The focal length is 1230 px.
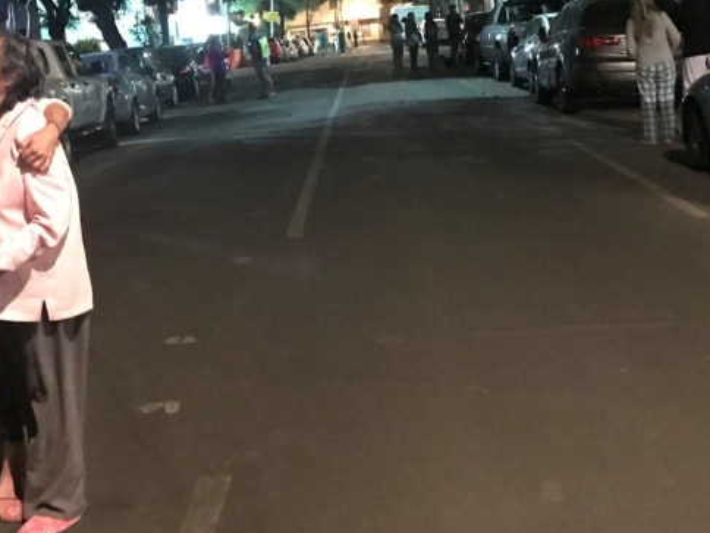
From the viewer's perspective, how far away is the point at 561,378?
6.33m

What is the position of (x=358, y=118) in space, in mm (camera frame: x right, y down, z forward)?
(54, -2654, 22185)

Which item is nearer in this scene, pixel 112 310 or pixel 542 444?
pixel 542 444

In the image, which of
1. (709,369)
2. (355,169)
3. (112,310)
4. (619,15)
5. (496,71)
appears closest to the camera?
(709,369)

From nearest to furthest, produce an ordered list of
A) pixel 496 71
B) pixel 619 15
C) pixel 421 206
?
pixel 421 206
pixel 619 15
pixel 496 71

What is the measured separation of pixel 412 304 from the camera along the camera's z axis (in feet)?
26.1

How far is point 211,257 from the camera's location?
9854 millimetres

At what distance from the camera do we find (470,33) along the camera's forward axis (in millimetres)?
35929

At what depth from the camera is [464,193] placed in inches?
492

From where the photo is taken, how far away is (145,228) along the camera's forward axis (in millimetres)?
11465

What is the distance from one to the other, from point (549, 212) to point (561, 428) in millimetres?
5684

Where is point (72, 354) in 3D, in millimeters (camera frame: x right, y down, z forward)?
(-1043, 325, 4469)

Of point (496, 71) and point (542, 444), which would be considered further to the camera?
point (496, 71)

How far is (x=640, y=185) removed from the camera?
1236cm

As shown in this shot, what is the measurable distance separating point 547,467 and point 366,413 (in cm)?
107

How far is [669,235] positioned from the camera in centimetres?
979

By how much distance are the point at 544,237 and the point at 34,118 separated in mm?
6354

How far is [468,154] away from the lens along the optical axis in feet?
51.2

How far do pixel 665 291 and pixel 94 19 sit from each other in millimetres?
30082

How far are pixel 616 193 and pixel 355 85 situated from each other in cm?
2267

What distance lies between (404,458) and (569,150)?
1073cm

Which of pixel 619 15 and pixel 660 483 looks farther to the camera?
pixel 619 15

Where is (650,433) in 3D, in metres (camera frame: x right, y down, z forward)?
(1.29, 0.73, 5.50)
